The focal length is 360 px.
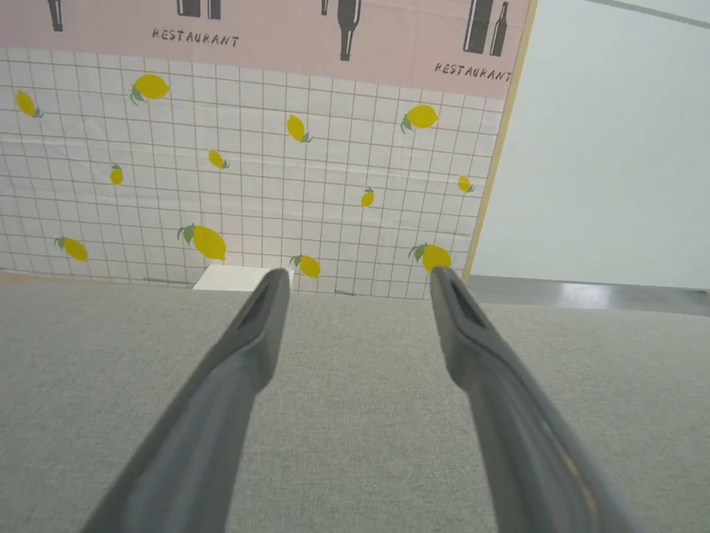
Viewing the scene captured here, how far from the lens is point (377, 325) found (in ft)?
1.30

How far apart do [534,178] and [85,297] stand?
3.688ft

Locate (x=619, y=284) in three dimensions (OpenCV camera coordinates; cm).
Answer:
(93.2, 6.3, 127.8)

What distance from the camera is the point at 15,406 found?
25.4 centimetres

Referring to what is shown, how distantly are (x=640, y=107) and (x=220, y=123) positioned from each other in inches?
45.22

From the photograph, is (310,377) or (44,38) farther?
(44,38)

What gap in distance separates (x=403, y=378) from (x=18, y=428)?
28.7 centimetres

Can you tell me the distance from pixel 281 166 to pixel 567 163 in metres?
0.84

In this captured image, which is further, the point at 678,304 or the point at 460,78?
the point at 678,304

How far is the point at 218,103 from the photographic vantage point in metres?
0.77

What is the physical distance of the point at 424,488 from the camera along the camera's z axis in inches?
9.19

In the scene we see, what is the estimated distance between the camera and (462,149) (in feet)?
2.80

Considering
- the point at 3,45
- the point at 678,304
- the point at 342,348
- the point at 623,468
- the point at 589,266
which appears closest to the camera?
the point at 623,468

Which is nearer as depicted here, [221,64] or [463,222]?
[221,64]

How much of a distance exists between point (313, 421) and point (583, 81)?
44.97 inches

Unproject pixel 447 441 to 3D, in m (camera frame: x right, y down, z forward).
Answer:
(0.066, 0.126, 0.266)

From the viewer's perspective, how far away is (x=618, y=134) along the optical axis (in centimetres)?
103.8

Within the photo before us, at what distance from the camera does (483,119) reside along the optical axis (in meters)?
0.83

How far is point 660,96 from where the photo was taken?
100.0 cm

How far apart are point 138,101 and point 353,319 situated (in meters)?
0.72

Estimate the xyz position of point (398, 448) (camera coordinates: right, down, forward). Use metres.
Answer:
(0.030, 0.127, 0.257)

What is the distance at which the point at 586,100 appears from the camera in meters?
0.99

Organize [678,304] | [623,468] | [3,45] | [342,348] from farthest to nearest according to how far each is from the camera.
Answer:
[678,304], [3,45], [342,348], [623,468]
